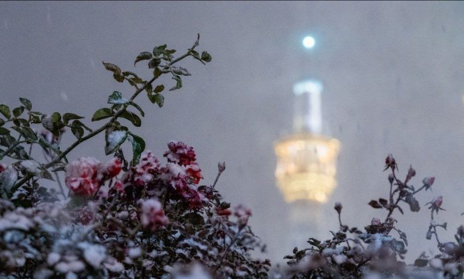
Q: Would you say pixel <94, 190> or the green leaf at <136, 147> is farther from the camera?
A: The green leaf at <136, 147>.
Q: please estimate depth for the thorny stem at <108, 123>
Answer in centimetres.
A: 120.9 cm.
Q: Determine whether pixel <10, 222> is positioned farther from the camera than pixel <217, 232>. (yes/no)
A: No.
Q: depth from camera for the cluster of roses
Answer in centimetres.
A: 110.0 cm.
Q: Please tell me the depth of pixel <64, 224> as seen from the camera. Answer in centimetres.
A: 97.4 cm.
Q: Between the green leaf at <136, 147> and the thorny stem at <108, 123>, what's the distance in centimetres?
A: 6.3 cm.
